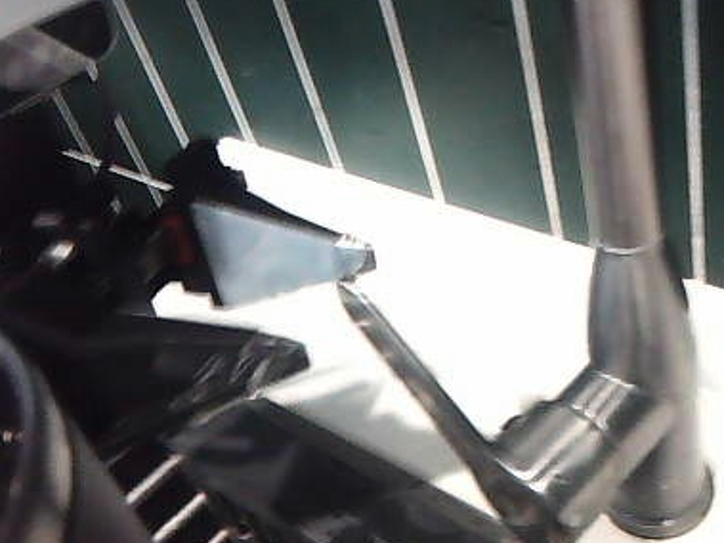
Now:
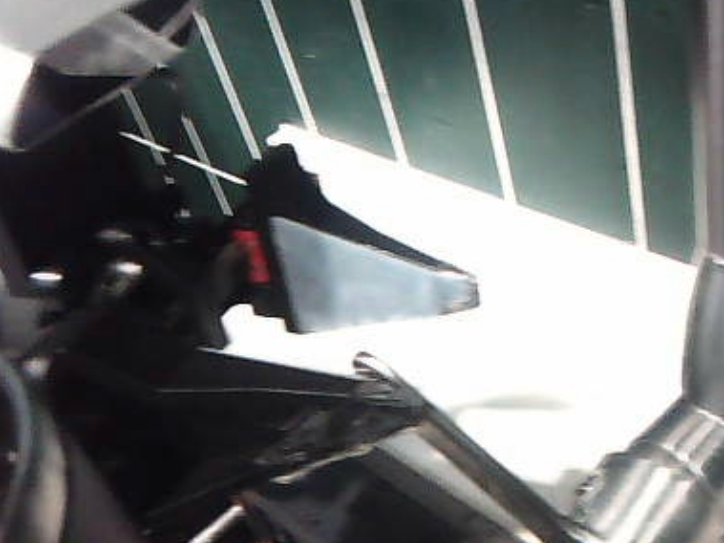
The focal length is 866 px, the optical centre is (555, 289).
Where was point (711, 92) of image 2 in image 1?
[588, 111]
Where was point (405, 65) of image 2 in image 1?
[336, 81]
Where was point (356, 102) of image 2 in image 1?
[292, 116]
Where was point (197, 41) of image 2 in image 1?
[131, 60]
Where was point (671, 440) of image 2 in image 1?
[580, 401]
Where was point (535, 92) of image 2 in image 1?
[456, 103]
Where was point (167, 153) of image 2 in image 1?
[104, 165]
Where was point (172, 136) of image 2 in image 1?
[112, 151]
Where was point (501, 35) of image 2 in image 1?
[422, 53]
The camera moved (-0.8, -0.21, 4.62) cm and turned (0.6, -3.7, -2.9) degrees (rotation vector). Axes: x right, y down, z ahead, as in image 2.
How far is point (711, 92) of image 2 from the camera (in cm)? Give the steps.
Match in image 1: (588, 111)
Lens distortion: small
Corrected for the turn = (588, 111) rotated by (-0.6, 3.7, 2.9) degrees = (653, 123)
Shift in x = 653 − 711 = -58 px
Pixels from centre = 653 − 555 = 98 px
Depth = (focal length × move right − pixels from centre × move ahead) ÷ shift = (866 × (-0.8) − 98 × 4.62) ÷ (-58) = (-692.8 − 452.76) ÷ (-58) = -1145.56 ÷ (-58) = 19.8 cm
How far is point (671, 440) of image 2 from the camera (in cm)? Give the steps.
Match in image 1: (580, 401)
Lens distortion: small
Corrected for the turn = (580, 401) rotated by (-0.6, 3.7, 2.9) degrees = (630, 413)
Shift in x = 630 − 671 = -41 px
Pixels from centre = 630 − 555 = 75 px
Depth = (focal length × move right − pixels from centre × move ahead) ÷ shift = (866 × (-0.8) − 75 × 4.62) ÷ (-41) = (-692.8 − 346.5) ÷ (-41) = -1039.3 ÷ (-41) = 25.3 cm
